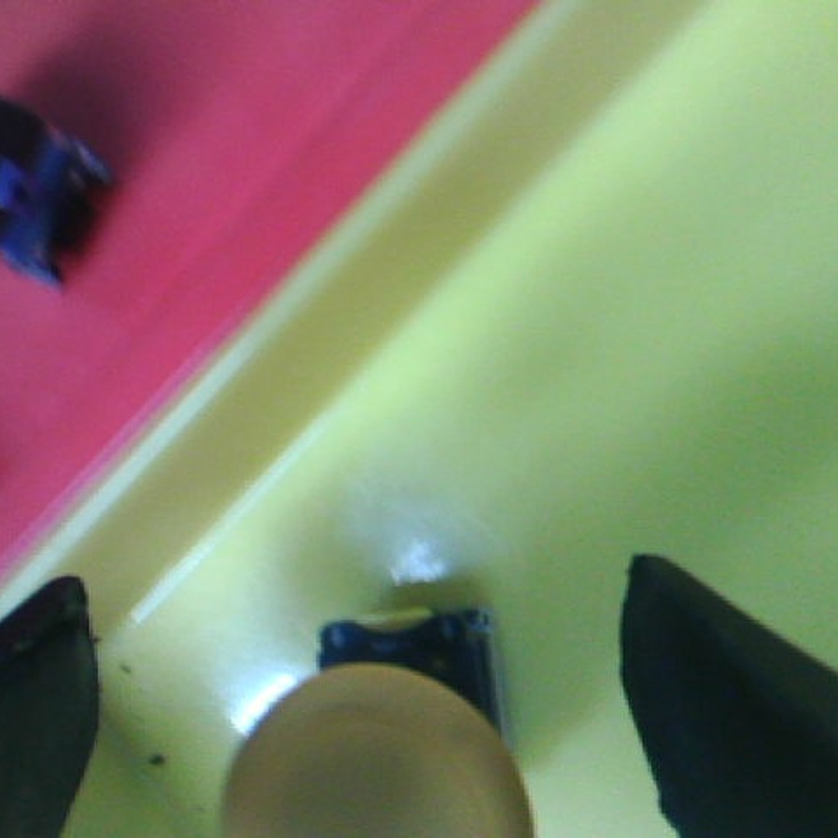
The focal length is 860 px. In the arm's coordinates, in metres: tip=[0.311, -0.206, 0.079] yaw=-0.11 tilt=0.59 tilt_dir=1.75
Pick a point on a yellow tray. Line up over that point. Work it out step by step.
Yellow tray: pixel (608, 327)
Going straight down, the gripper lands at: (399, 623)
Error right in the picture ≈ 0.040 m
Error up in the picture ≈ 0.057 m
Picture right, in the arm's axes = (cos(yaw), sin(yaw)) = (cos(-0.11), sin(-0.11)) = (0.994, -0.110)
Picture up, in the arm's axes = (-sin(yaw), cos(yaw)) = (0.110, 0.994)
Move = error right × picture right + error up × picture up = 0.040 × (0.994, -0.110) + 0.057 × (0.110, 0.994) = (0.046, 0.052) m
New position = tip + move = (0.311, -0.206) + (0.046, 0.052) = (0.357, -0.154) m
Length of the move = √(0.046² + 0.052²) = 0.069 m
Lined up before the move (within 0.02 m)? 0.069 ≥ 0.02, so no
